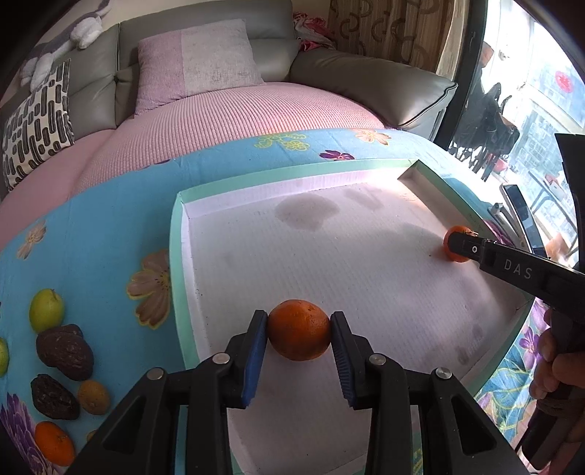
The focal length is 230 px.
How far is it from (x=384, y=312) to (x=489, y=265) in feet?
0.266

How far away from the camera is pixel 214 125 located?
1.093ft

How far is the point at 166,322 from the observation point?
0.441 ft

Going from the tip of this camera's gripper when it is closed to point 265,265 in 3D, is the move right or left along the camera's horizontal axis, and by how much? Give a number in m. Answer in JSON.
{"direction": "left", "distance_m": 0.023}

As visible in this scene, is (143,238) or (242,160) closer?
(143,238)

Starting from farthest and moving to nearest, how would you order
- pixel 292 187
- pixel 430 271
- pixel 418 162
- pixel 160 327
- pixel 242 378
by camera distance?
pixel 418 162
pixel 292 187
pixel 430 271
pixel 160 327
pixel 242 378

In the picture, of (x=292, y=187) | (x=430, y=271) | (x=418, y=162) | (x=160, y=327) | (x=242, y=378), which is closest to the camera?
(x=242, y=378)

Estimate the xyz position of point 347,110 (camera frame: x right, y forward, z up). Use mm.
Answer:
(119, 432, 342)

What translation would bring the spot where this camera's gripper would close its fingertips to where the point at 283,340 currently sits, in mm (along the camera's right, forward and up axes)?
(-6, -23, -7)

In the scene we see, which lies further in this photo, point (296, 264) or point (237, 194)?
point (237, 194)

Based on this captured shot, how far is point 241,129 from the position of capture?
1.103 feet

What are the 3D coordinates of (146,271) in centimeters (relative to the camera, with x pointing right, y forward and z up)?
(-12.5, 15.7, -1.2)

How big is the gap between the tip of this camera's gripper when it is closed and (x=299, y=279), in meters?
0.035

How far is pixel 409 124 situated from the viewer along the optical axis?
0.437 metres

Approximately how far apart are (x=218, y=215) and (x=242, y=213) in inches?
0.86

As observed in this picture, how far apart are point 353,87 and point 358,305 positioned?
25.57 inches

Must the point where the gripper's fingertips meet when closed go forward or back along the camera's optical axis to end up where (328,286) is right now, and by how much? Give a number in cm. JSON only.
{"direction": "forward", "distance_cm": 2.8}

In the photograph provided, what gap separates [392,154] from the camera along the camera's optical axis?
0.306 m

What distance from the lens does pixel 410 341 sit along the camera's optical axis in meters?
0.136

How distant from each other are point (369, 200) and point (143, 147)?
0.380m

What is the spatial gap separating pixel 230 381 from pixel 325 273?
11.0 centimetres

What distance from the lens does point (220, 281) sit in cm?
15.4

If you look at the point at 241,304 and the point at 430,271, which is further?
the point at 430,271

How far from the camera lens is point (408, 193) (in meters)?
0.243

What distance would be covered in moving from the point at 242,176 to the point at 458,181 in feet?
1.122

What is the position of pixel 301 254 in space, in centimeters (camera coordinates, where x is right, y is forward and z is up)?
(0.4, 17.4, 0.3)

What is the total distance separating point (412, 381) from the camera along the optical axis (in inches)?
2.70
